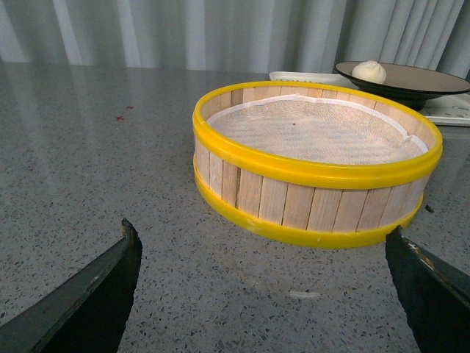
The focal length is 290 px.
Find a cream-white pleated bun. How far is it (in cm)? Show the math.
Location: (371, 71)
Edge pixels: (355, 66), (386, 75)
Span in the image = √((386 − 355)² + (75 − 66)²) = 32 px
Real span ≈ 5.2 cm
Distance = focal length × real span / span in the image = 290 × 5.2 / 32 = 47.1 cm
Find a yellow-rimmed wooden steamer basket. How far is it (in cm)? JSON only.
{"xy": [288, 200], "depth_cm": 19.6}
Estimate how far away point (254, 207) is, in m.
0.211
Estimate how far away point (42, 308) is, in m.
0.064
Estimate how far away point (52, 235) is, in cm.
21.0
